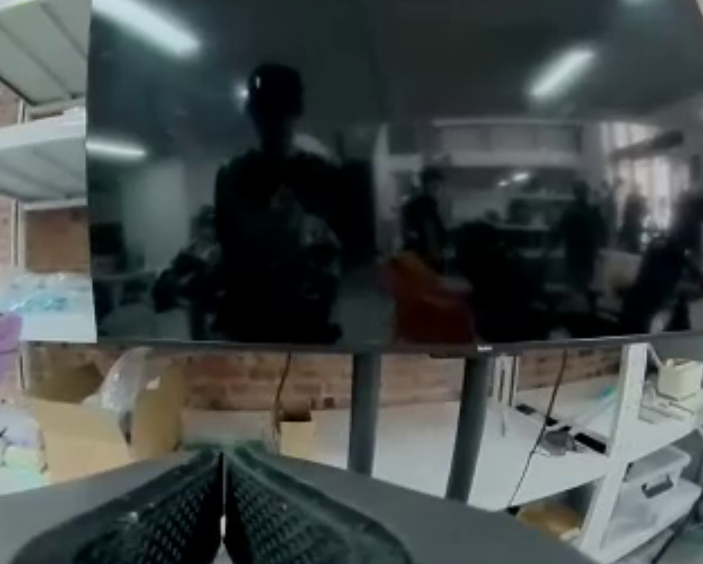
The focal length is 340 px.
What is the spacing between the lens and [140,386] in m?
0.59

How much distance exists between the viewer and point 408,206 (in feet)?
1.57

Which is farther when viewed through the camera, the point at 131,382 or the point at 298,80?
the point at 131,382

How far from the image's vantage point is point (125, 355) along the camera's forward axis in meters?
0.58

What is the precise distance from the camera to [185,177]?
449 mm

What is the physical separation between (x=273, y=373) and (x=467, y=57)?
113.5 centimetres

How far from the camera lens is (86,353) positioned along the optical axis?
1.02 m

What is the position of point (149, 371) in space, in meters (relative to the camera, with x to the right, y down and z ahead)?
(-0.433, 0.205, 0.643)

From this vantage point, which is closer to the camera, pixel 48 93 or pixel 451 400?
pixel 48 93

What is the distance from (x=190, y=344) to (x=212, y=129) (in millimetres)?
334

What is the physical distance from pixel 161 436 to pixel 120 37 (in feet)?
2.85

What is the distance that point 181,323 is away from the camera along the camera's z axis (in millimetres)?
475

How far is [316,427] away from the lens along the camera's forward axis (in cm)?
116.9

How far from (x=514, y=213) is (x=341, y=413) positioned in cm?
103.3

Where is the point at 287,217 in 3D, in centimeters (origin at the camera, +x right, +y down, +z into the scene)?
(-8.7, -9.1, 46.9)

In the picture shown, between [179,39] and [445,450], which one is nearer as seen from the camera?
[179,39]

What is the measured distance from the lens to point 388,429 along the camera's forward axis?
1179 mm

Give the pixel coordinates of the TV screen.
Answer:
(397, 129)
